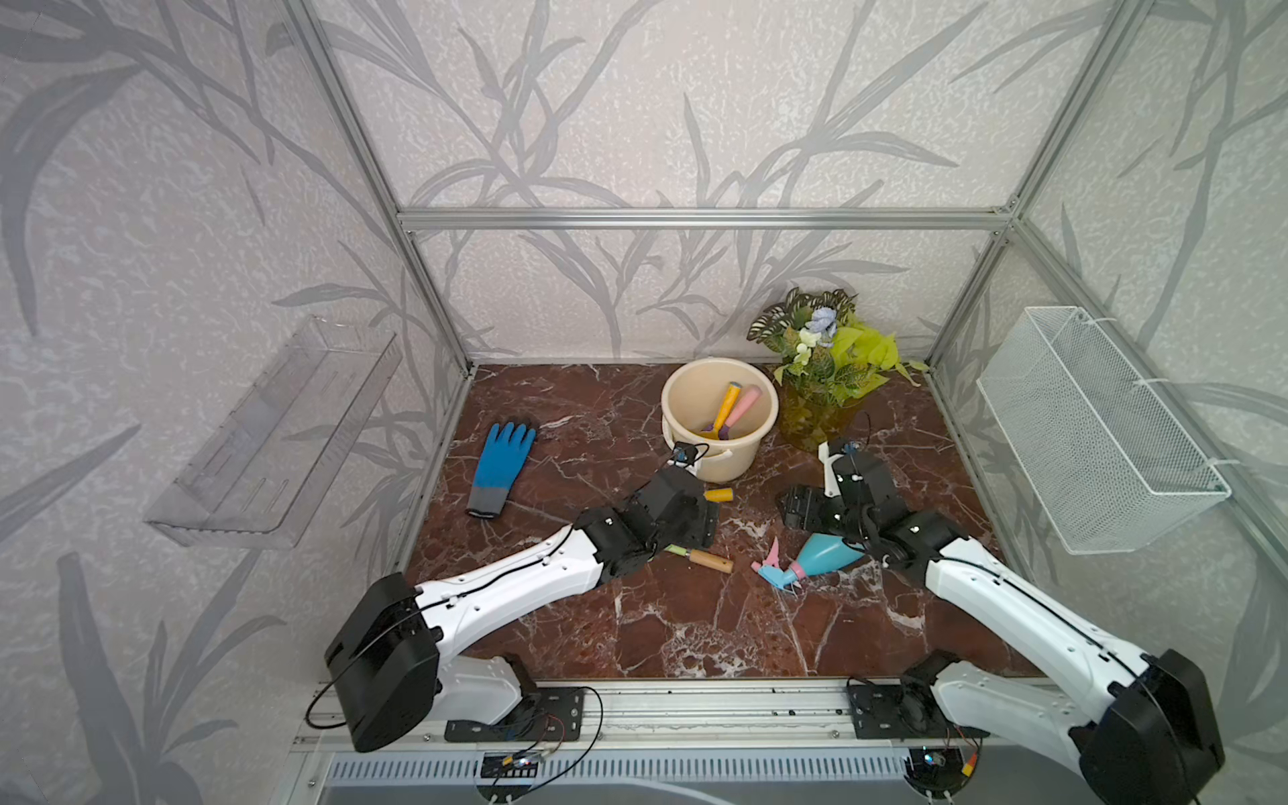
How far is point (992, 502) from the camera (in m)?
1.038
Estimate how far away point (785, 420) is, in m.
1.069
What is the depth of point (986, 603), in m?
0.500
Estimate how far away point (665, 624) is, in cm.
83.8
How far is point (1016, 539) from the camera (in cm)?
98.3
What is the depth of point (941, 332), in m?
1.199
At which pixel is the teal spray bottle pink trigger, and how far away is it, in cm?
(823, 552), 85.6 cm
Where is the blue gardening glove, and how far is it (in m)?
(502, 455), 1.045 m
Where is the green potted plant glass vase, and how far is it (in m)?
(830, 359), 0.938 m
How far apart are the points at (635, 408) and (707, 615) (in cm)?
48.5
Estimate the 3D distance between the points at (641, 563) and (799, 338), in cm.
54.0
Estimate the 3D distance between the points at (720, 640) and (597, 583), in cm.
36.1
